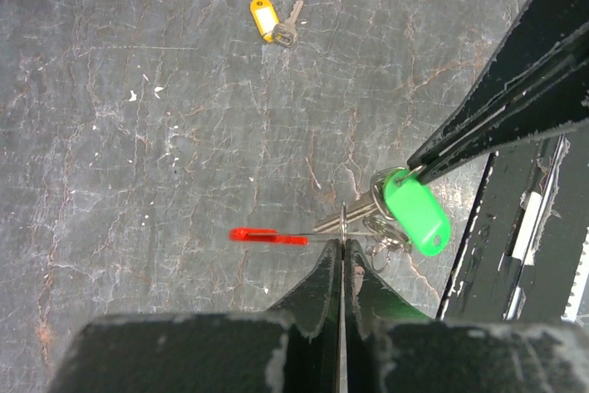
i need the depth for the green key 0.163 meters
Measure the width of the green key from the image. 0.020 meters
